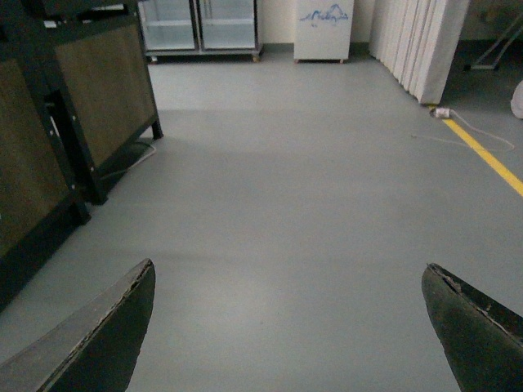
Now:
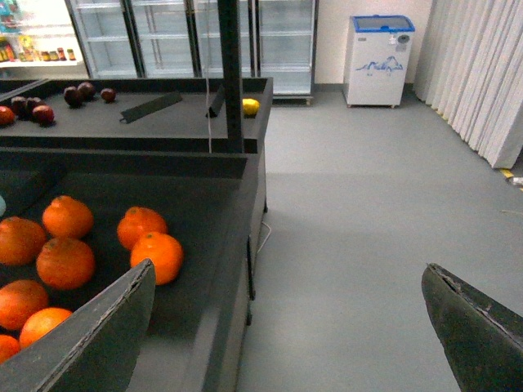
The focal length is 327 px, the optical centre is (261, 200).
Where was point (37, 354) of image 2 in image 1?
on the gripper
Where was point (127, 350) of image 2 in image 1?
on the gripper
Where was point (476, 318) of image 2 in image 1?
on the gripper
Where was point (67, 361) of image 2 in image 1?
on the gripper
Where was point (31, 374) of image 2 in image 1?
on the gripper
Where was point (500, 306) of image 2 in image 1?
on the gripper
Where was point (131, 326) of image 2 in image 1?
on the gripper
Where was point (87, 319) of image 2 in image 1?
on the gripper
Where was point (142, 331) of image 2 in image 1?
on the gripper
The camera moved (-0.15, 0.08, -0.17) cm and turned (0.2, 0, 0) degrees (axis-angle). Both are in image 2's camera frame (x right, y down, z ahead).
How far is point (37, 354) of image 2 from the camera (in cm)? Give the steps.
In image 1: it moves with the camera, so can't triangulate
Depth: about 6.3 cm
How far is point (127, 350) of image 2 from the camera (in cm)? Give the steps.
In image 1: it moves with the camera, so can't triangulate
Depth: about 8.3 cm
